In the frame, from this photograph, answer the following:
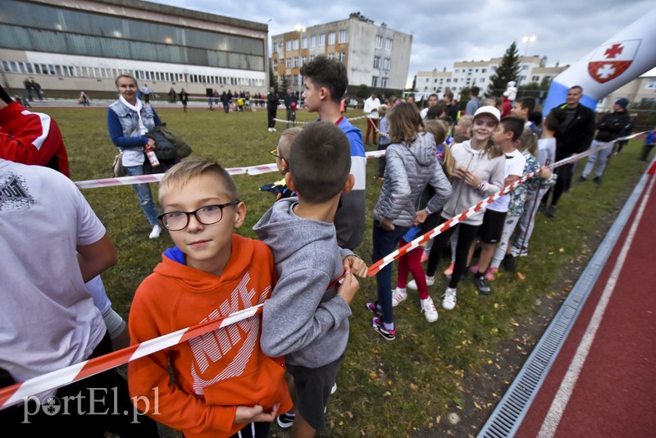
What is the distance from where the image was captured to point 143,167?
4.24m

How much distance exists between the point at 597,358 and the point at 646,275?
8.67 ft

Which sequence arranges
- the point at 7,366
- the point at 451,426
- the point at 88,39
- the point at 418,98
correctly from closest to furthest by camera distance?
the point at 7,366
the point at 451,426
the point at 418,98
the point at 88,39

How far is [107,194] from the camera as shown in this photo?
638 cm

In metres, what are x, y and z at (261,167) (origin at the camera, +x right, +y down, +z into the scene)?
(-1.00, -0.78, 4.43)

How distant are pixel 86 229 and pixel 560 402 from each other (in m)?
3.73

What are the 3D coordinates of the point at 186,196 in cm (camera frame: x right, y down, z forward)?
(-55, -9, 114)

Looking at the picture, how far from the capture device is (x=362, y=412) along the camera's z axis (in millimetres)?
2477

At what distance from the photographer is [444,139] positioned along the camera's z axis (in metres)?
3.31

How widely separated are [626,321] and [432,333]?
2446mm

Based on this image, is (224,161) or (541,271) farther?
(224,161)

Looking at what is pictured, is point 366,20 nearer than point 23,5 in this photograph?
No

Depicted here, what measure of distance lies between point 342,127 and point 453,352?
2594 millimetres

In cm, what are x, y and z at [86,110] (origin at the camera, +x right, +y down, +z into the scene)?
(-1885, -848, 2272)

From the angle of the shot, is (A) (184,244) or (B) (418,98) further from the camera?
(B) (418,98)

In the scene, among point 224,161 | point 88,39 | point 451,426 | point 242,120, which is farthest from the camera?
point 88,39

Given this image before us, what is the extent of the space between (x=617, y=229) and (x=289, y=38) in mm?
77204

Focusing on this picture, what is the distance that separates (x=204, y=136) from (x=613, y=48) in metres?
14.4

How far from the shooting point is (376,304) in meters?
3.51

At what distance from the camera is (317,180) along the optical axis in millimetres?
1357

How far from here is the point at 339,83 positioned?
7.64ft

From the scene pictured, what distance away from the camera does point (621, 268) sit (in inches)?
183

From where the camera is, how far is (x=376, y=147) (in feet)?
43.0
